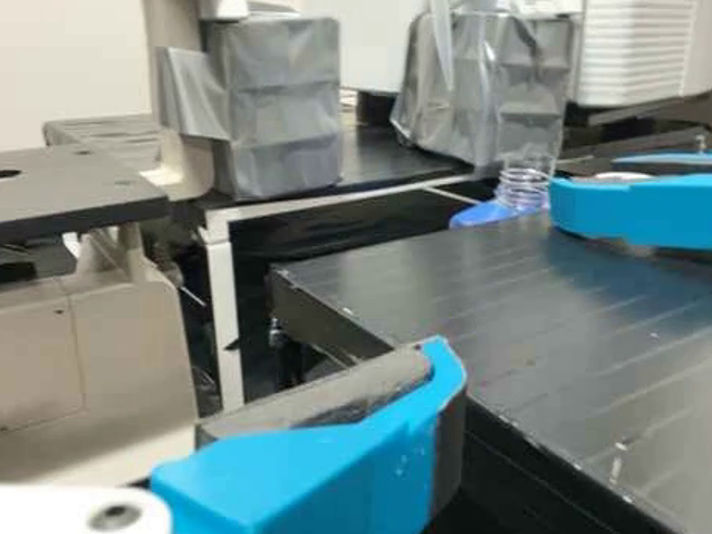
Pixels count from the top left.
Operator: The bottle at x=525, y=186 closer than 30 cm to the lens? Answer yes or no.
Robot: no
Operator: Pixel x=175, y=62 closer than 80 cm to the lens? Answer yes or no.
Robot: yes
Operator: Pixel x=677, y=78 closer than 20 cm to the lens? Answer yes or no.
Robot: no
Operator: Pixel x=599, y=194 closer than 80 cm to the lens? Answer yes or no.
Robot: yes
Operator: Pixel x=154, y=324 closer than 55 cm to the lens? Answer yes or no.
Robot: yes
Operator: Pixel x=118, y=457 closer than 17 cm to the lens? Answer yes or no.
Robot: no
